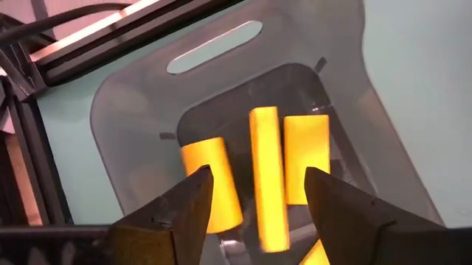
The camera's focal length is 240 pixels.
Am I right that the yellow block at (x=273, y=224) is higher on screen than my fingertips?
no
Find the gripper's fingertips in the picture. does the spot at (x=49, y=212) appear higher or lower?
lower
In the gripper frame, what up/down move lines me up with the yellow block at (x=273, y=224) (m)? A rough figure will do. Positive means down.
0.04
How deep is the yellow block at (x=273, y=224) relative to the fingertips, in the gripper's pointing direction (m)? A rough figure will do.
0.02
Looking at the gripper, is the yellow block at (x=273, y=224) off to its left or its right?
right
